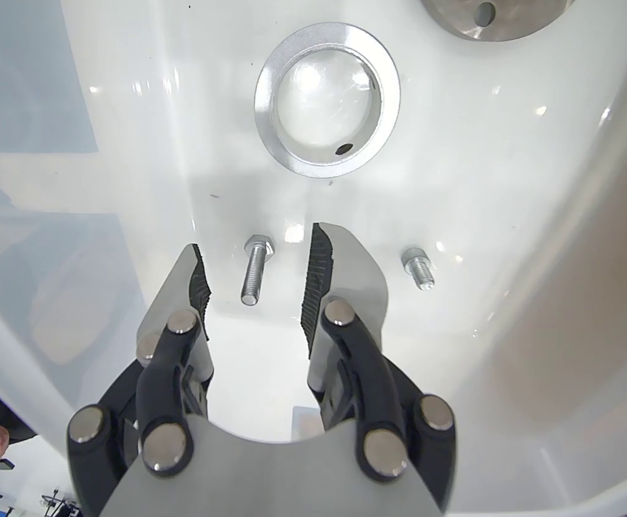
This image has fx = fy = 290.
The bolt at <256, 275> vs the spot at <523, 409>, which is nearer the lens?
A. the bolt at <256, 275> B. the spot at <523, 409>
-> A
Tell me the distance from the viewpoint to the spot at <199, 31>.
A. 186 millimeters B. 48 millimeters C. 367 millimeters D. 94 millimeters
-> D
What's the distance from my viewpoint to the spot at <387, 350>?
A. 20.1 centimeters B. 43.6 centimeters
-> A
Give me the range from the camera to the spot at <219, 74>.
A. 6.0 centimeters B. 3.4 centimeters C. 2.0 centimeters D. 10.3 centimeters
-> D
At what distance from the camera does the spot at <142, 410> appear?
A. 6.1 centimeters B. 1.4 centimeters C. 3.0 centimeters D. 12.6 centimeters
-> A
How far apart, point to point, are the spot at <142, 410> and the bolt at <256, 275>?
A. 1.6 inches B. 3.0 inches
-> B
